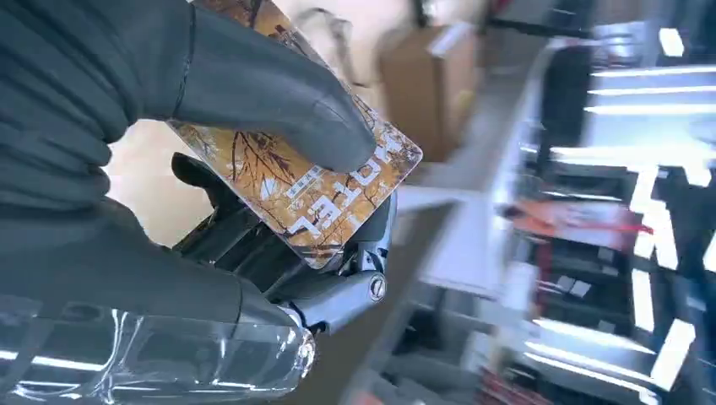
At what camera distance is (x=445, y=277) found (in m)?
0.615

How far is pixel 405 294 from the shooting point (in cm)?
30.2

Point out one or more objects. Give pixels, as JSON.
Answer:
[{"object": "card", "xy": [325, 198]}]

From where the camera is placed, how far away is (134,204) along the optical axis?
342mm

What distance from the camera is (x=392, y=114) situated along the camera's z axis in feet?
2.365
